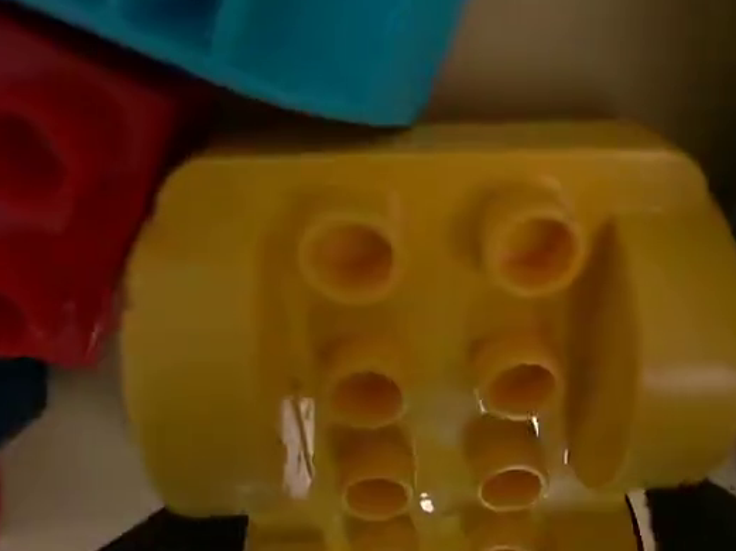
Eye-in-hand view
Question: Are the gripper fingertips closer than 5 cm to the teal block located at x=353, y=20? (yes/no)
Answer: No

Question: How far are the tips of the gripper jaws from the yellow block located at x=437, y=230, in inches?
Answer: 2 in

